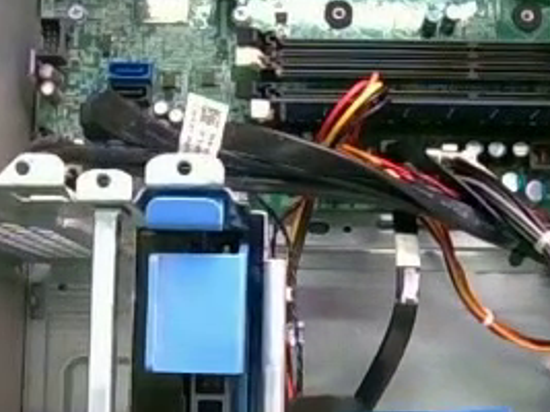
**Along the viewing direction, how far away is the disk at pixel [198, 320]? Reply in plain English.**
The disk at pixel [198, 320] lies at roughly 0.18 m from the camera.

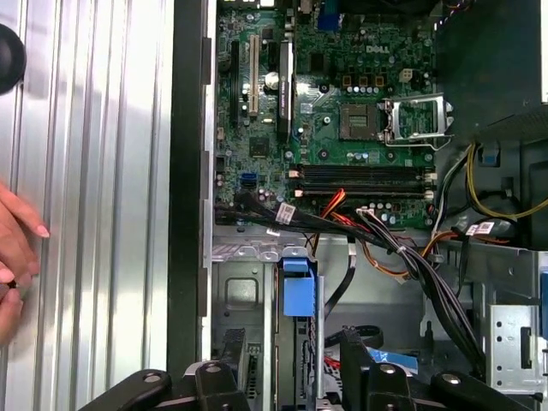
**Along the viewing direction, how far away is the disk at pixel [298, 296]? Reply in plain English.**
The disk at pixel [298, 296] lies at roughly 0.23 m from the camera.

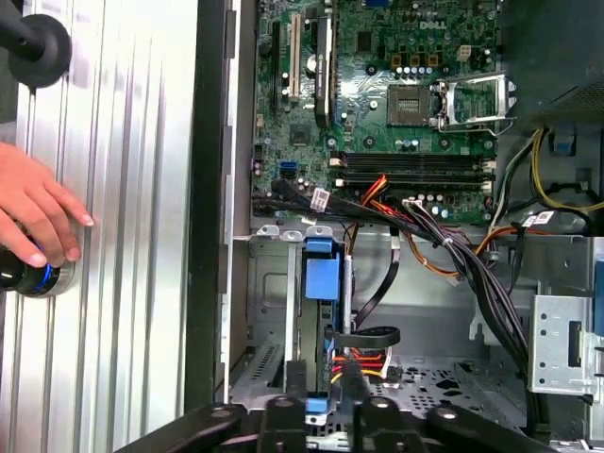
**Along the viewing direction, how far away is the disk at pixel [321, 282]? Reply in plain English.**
The disk at pixel [321, 282] lies at roughly 0.24 m from the camera.

